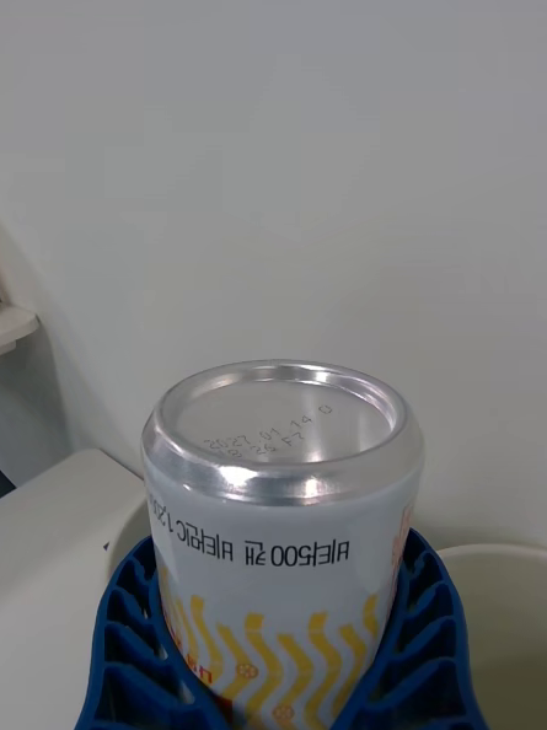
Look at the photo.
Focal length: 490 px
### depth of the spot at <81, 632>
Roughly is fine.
About 56 centimetres

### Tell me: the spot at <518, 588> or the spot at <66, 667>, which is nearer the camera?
The spot at <518, 588>

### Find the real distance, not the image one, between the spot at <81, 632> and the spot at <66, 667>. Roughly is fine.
About 4 centimetres

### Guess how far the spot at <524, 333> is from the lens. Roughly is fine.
About 26 centimetres

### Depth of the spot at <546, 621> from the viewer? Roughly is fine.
About 31 centimetres

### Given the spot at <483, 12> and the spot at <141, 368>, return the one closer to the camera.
The spot at <483, 12>

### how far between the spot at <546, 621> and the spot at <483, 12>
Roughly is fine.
About 35 centimetres

